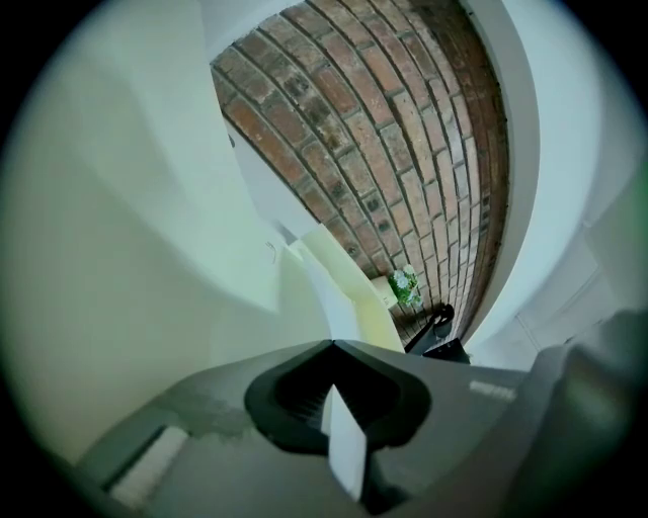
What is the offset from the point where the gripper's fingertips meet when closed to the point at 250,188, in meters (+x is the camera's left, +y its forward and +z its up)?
(0.114, 0.076, 0.155)

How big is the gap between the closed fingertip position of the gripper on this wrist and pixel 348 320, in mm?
140

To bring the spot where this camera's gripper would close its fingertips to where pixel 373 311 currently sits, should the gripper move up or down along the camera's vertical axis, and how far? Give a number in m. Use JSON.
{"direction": "down", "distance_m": 0.038}

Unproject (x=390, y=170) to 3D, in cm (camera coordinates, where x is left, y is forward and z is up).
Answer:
(-15.1, 32.1, 22.1)

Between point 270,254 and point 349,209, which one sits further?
point 349,209

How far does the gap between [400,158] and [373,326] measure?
37.7cm

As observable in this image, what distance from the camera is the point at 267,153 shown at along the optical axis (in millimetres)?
271

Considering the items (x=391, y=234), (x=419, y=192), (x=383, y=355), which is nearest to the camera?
(x=383, y=355)

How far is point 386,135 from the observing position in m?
0.27

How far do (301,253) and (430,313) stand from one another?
1019mm

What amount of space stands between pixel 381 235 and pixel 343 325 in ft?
1.03

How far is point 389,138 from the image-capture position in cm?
27.1

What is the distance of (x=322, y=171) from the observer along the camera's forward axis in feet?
1.02

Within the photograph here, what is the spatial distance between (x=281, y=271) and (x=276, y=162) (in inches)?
10.41

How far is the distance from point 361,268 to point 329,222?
0.21 metres

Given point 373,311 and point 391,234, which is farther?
point 391,234

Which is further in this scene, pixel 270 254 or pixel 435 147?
pixel 435 147

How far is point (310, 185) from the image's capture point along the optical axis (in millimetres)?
329

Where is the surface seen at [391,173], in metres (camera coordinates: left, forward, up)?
(-0.154, 0.325, 0.216)

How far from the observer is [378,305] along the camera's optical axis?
26.1 centimetres

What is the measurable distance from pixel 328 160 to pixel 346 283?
26.4 cm

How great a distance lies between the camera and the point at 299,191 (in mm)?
334

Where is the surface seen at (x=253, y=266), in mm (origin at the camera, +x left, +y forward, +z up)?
(65, 127, -4)

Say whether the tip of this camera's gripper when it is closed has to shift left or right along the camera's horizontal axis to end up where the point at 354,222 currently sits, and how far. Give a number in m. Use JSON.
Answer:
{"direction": "right", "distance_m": 0.066}

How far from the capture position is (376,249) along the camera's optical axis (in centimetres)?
47.3

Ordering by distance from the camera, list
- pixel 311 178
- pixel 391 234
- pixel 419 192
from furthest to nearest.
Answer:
pixel 391 234, pixel 419 192, pixel 311 178

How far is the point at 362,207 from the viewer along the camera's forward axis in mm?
378
